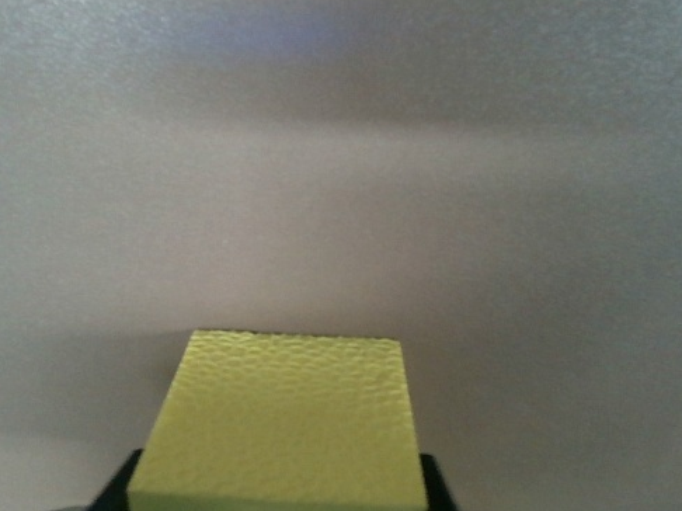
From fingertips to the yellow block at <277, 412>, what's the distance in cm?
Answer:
4.7
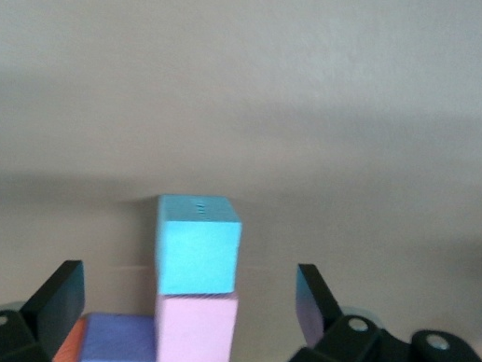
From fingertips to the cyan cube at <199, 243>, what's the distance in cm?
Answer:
9.7
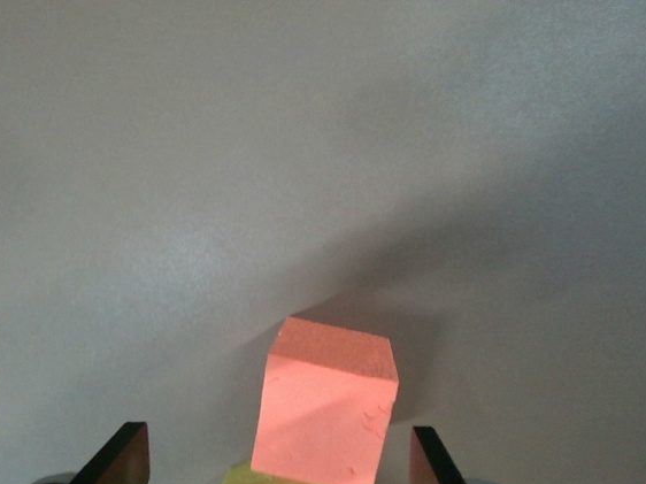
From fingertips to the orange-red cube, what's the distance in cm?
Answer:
4.4
